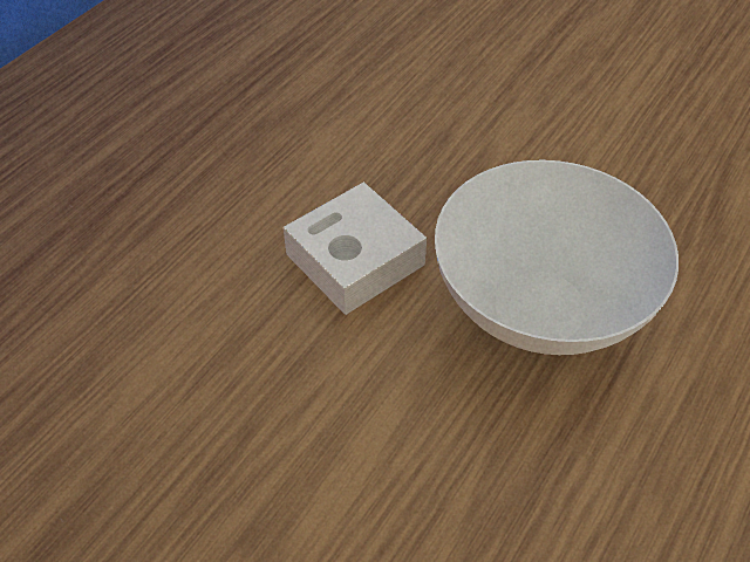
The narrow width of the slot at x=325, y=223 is 0.011 metres.
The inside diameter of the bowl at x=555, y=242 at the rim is 0.174 metres.
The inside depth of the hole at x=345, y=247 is 0.020 metres.
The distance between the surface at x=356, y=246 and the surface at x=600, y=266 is 0.198 metres.
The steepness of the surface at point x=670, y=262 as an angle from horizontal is 76 deg.
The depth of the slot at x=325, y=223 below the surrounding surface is 0.009 metres.
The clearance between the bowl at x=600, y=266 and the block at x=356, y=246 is 0.027 metres.
